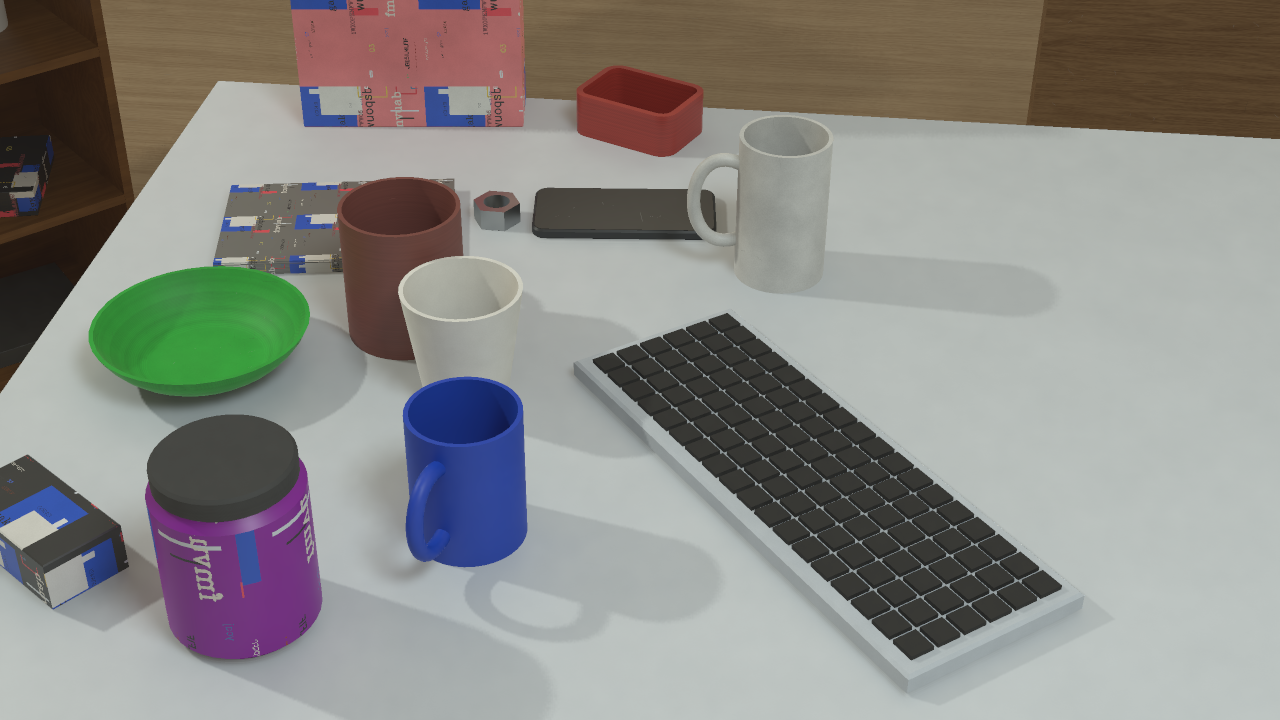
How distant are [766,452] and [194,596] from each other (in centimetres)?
36.6

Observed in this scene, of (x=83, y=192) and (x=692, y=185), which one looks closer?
(x=692, y=185)

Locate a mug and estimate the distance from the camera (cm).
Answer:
(774,202), 127.4 cm

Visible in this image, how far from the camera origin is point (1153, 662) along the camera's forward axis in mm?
999

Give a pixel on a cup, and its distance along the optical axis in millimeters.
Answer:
(462,299), 1208 millimeters

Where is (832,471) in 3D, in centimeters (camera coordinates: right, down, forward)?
(12.0, 6.9, 111.3)

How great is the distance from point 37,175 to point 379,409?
4.234 ft

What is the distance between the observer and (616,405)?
1181mm

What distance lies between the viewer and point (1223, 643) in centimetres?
101.3

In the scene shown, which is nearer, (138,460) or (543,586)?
(543,586)

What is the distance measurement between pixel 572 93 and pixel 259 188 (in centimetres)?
171.5

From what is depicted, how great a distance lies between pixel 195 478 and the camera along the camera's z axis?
0.946 metres

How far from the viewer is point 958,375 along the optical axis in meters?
1.231

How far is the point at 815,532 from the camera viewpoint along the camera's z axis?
1067mm

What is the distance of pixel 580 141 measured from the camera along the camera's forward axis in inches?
59.59

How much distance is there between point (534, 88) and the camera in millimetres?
3108

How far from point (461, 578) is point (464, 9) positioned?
59.4 centimetres

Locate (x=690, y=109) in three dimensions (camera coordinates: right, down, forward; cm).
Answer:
(4.2, -21.0, 149.6)
